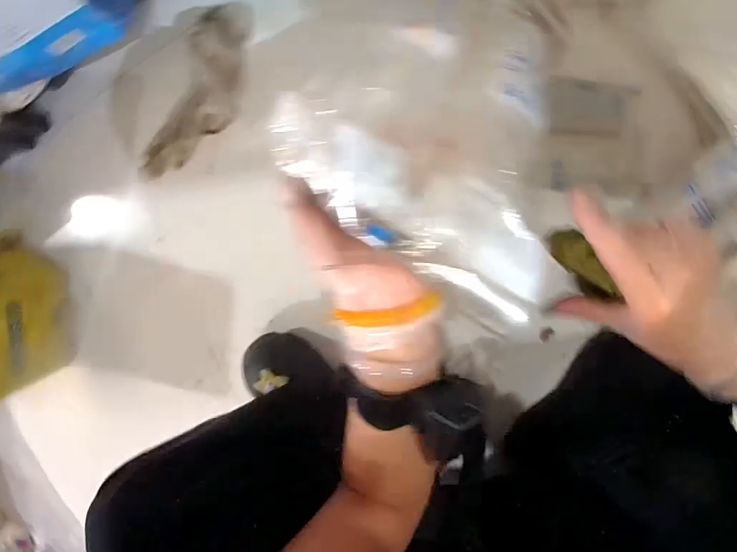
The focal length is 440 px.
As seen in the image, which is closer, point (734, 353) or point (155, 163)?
point (734, 353)

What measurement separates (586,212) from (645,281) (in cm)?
5.0

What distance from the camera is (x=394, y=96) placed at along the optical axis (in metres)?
0.224

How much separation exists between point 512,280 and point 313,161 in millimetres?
126

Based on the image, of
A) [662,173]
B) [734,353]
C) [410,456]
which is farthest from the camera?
[662,173]

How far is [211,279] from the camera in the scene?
2.031 ft

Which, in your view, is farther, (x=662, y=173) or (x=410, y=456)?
(x=662, y=173)

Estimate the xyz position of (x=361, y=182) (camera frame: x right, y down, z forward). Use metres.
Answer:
(-0.004, -0.048, 0.223)

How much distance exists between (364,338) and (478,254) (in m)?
0.081

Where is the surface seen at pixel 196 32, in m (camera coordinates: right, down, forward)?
(-0.266, -0.355, 0.549)

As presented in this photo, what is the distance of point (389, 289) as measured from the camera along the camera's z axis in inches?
9.21

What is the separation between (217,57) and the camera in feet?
1.796

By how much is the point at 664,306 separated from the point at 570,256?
69mm

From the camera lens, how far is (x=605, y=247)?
19.9cm

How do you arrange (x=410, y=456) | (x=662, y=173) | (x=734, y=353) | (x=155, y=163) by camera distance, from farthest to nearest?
(x=155, y=163) → (x=662, y=173) → (x=410, y=456) → (x=734, y=353)

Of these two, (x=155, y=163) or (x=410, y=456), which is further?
(x=155, y=163)

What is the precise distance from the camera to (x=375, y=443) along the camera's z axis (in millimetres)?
290

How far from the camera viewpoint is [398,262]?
0.226m

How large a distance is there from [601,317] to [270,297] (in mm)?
477

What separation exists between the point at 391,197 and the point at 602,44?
0.423m

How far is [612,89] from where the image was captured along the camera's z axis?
1.426ft

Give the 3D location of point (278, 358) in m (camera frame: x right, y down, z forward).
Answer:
(-0.115, 0.106, 0.548)

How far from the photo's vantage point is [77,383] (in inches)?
26.99
